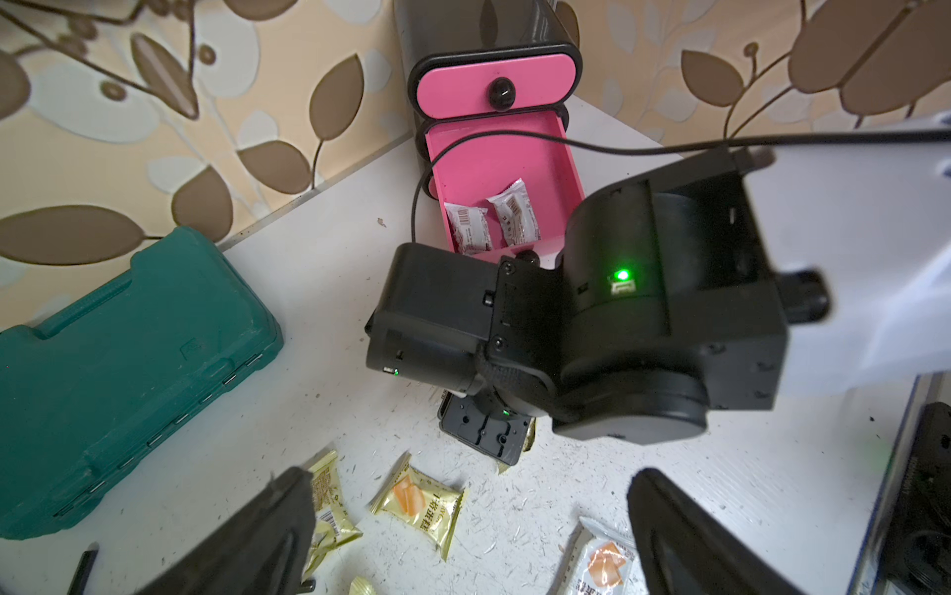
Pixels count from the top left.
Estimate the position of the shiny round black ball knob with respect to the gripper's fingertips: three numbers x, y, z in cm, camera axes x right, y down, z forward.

(3.2, -26.3, 26.8)

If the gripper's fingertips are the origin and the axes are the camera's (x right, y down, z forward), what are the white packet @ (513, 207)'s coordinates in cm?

(5.1, -15.7, 33.5)

